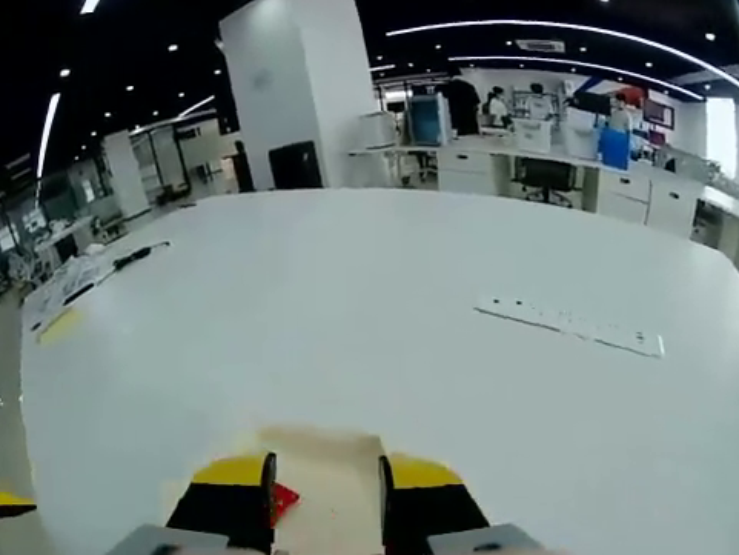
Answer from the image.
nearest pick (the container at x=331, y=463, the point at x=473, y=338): The container at x=331, y=463
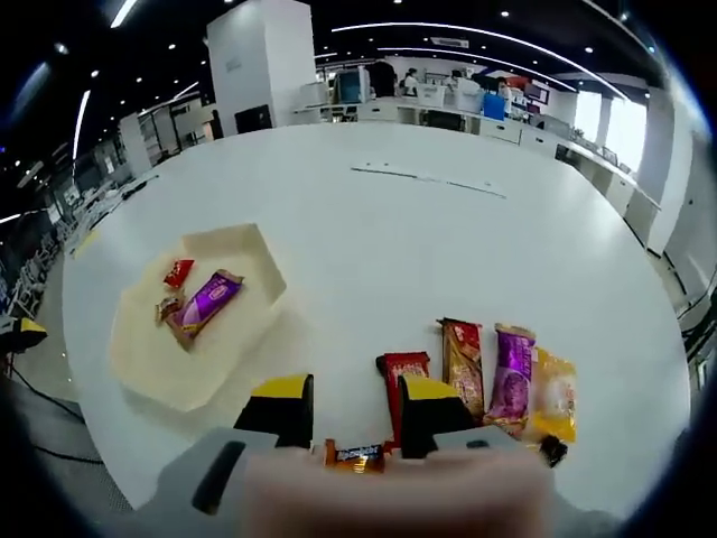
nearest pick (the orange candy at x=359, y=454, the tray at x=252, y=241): The orange candy
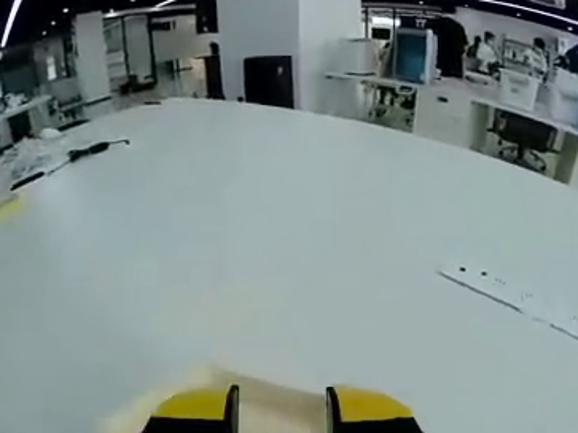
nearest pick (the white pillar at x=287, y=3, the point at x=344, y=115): The white pillar at x=287, y=3
